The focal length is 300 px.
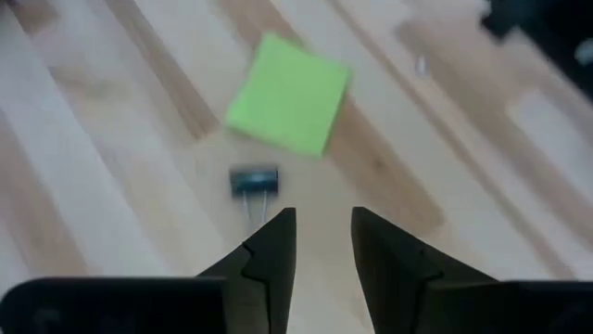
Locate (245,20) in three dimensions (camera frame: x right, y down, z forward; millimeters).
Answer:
(-42, -117, 234)

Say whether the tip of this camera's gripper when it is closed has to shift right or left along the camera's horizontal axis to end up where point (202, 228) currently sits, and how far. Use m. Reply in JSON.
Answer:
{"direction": "left", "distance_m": 0.076}

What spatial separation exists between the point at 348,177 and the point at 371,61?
90 millimetres

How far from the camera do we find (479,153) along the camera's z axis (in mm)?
211

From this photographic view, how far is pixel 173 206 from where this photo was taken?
20.9 centimetres

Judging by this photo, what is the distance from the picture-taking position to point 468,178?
0.208 m

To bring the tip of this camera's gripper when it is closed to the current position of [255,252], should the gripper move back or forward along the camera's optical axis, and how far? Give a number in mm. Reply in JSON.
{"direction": "back", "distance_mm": 39}

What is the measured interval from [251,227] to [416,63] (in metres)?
0.171

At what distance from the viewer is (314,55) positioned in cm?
22.4

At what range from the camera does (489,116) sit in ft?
0.707

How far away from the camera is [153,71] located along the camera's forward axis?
22.7cm

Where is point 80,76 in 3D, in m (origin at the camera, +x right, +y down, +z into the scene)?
(-0.168, -0.072, 0.228)

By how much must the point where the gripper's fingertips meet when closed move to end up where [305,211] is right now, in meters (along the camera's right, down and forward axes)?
(-0.005, 0.010, 0.097)

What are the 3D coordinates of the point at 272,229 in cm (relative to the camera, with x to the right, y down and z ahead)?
(-0.7, 1.7, 8.5)

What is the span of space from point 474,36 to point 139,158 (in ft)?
0.875

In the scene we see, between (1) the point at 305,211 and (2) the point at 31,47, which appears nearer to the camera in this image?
(1) the point at 305,211

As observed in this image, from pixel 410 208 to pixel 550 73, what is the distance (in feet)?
0.487

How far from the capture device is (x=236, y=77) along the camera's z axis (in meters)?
0.225

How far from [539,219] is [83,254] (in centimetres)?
31.3

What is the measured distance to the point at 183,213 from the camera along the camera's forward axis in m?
0.208

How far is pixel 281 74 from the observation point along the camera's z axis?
221mm

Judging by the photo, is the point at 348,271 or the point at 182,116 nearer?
the point at 348,271

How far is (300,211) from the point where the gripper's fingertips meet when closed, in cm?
9.8

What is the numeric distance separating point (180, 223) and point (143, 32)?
6.02 inches
